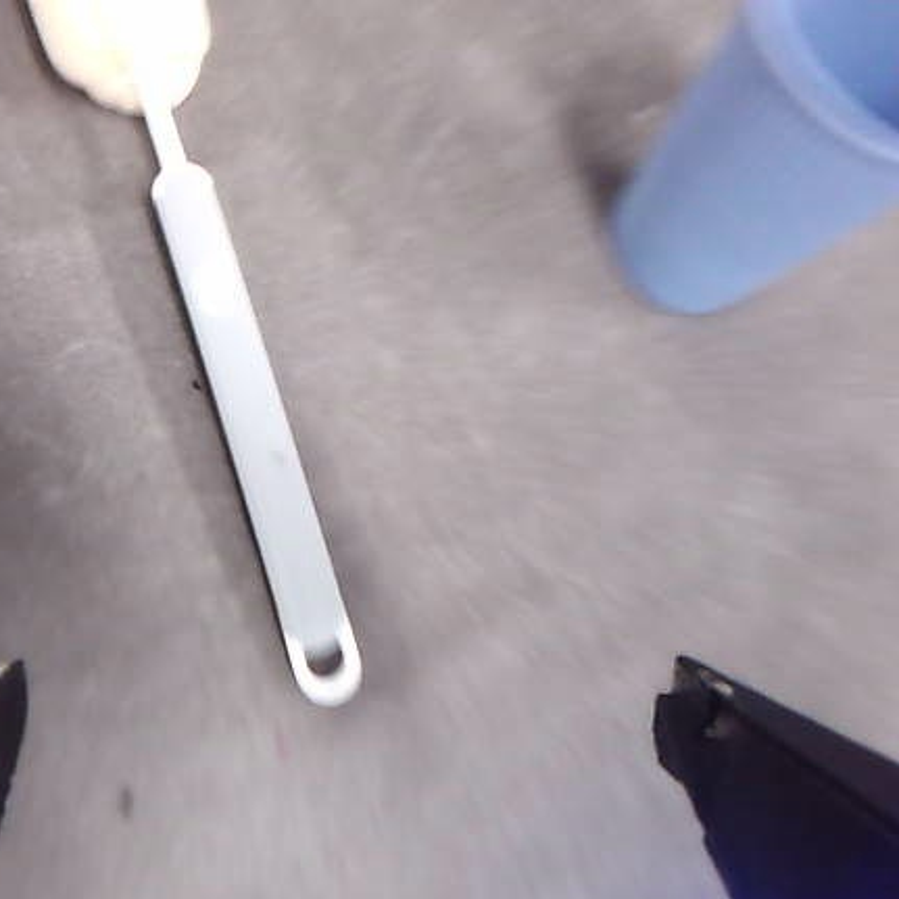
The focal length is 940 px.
Measuring sideways from the brush handle seen at column 251, row 397, which edge of the frame, left or right, could a ruler reach in the shortest distance?
=> Left
Which edge of the image, left or right, should be trimmed inward to remove the cup seen at column 806, row 149 while keeping the brush handle seen at column 251, row 397?
=> Right
